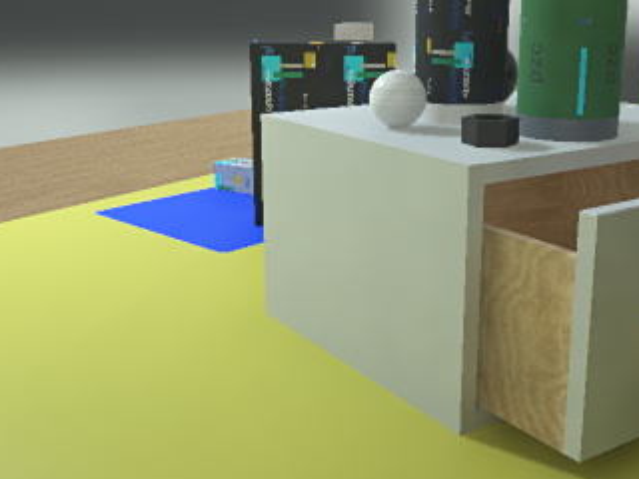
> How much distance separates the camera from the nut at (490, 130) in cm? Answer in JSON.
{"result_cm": 53.8}
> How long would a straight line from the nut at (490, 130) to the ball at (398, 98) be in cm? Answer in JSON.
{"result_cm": 8.4}
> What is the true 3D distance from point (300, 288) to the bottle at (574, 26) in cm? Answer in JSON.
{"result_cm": 28.4}
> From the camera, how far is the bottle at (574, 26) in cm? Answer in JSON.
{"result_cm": 53.9}
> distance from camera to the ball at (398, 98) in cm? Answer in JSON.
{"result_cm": 59.6}
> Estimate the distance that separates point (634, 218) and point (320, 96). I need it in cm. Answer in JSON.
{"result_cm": 55.4}
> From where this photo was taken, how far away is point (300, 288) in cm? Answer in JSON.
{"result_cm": 67.8}
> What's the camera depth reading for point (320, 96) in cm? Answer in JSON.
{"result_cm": 96.0}
